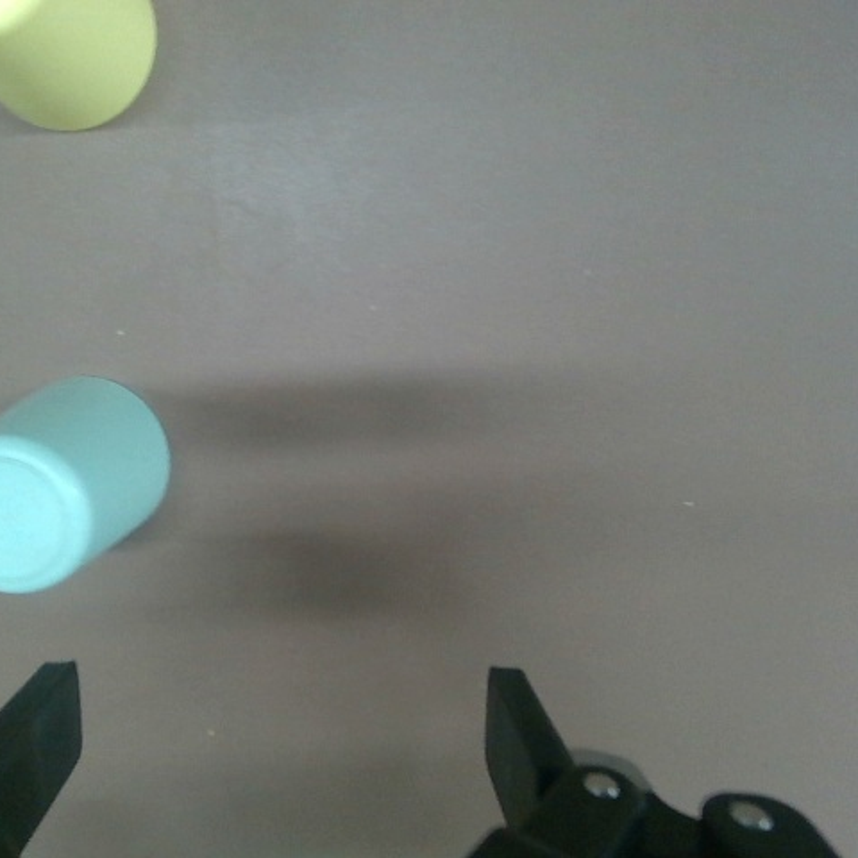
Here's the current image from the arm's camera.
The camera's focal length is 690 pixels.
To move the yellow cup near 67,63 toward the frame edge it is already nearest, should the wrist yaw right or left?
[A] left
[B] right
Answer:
B
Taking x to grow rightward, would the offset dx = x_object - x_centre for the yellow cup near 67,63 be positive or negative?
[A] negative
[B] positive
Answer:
A
